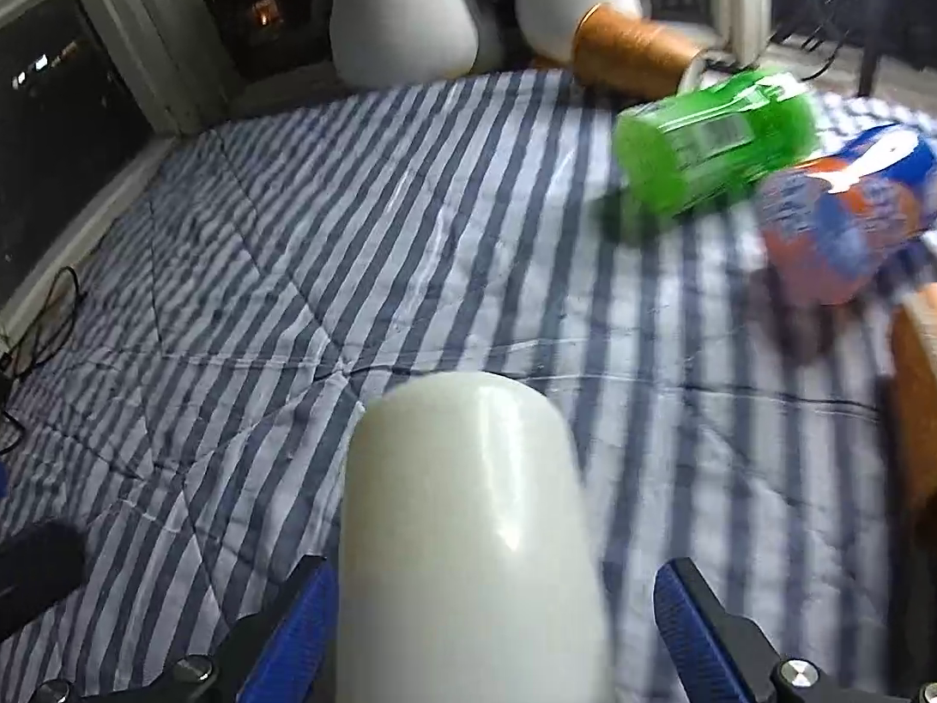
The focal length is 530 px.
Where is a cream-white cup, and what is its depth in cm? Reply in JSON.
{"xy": [470, 586], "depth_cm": 11.4}
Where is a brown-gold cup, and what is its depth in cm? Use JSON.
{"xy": [618, 51], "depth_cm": 30.6}
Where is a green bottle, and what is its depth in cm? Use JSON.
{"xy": [689, 148], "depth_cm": 22.7}
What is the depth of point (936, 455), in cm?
12.5
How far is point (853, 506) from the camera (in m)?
0.167
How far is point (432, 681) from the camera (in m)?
0.102
